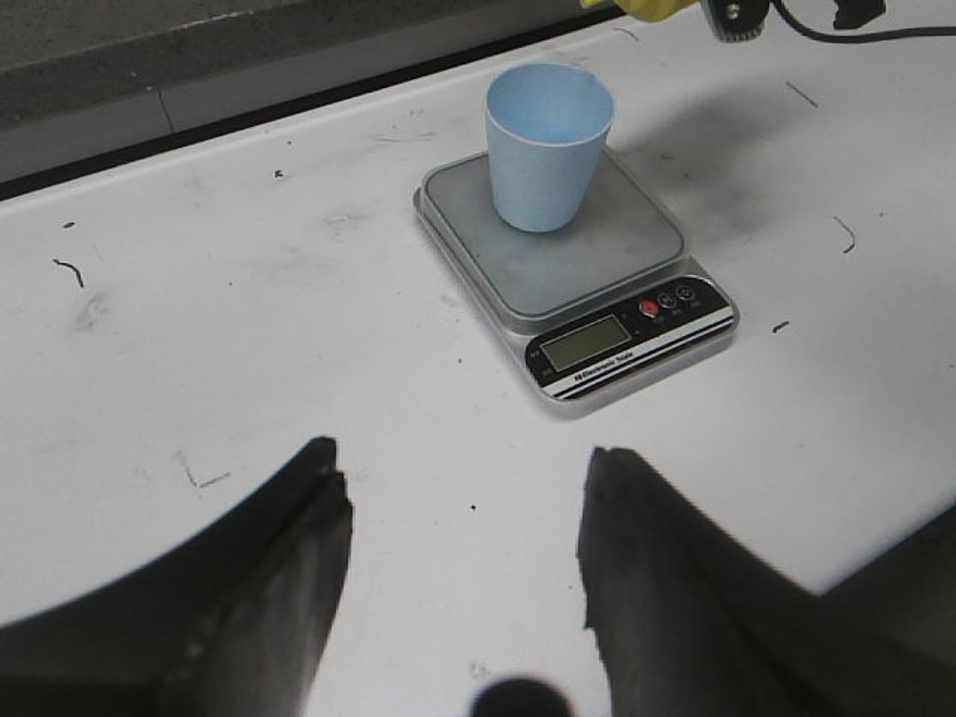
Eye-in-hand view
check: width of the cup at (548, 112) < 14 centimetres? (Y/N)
Y.

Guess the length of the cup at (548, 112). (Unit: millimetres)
100 millimetres.

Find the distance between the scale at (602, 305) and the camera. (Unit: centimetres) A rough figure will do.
46 centimetres.

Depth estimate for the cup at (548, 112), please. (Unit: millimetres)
458 millimetres.

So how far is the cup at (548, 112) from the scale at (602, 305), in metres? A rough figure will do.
0.12 metres.

